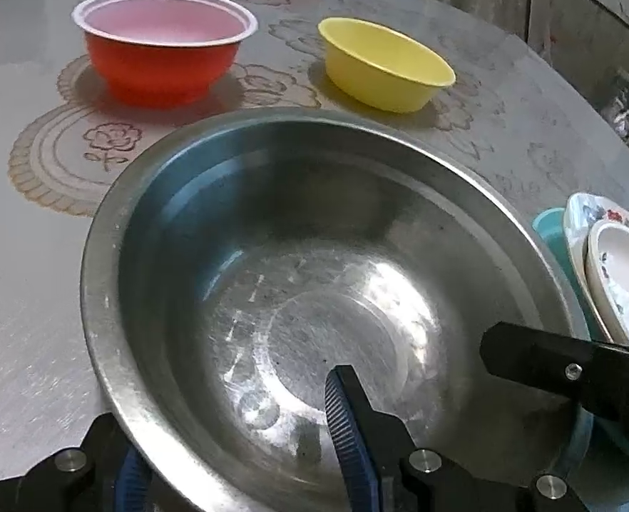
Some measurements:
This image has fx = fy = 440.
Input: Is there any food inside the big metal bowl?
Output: No, it's empty.
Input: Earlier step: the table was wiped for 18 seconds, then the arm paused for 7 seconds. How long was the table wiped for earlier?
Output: 18 seconds
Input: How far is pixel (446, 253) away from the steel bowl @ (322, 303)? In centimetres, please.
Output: 6.1 centimeters.
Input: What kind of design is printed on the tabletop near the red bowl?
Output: A rose with a scalloped border
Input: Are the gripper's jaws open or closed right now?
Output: The gripper is open.
